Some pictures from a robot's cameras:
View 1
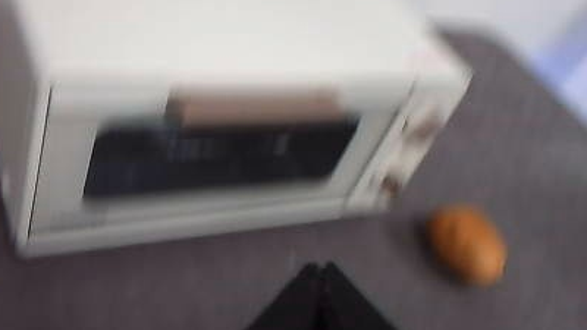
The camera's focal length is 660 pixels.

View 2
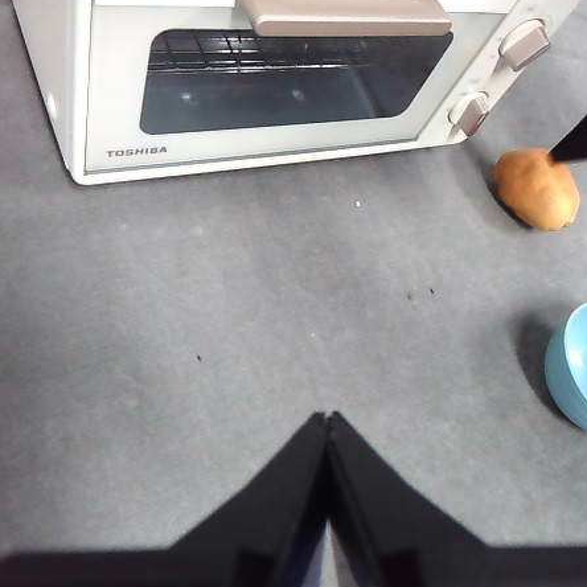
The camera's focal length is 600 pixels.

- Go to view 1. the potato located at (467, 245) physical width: 7 cm.
